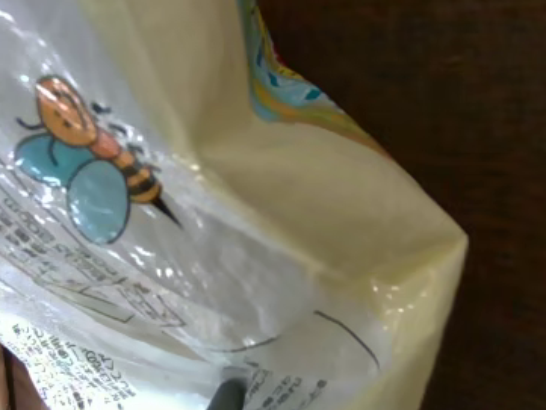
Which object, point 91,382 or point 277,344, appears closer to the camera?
point 277,344

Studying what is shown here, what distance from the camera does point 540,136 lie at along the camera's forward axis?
0.064 meters

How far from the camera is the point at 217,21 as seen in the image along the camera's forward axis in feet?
0.210

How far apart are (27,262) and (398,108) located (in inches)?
2.58

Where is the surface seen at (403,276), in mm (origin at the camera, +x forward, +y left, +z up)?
(61, -16, -9)

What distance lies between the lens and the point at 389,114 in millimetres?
76

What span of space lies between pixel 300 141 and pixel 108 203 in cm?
2.7

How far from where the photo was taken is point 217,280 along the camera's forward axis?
6.7 cm

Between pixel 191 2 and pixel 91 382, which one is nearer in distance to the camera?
pixel 191 2

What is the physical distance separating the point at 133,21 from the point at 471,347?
0.067 metres

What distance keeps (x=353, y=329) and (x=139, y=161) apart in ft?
0.112

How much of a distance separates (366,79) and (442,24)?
0.044 ft

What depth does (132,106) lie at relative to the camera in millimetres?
60

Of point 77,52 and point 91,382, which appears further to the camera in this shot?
point 91,382

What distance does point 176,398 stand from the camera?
0.095m

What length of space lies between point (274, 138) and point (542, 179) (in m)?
0.036

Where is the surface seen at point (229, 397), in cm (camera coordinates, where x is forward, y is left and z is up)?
(8.3, 0.7, -3.3)

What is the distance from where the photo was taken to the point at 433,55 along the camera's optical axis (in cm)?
7.1

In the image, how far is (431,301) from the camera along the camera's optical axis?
0.061 metres

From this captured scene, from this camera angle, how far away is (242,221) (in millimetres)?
61

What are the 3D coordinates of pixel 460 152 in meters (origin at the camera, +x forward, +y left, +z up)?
(0.071, -0.027, 0.008)
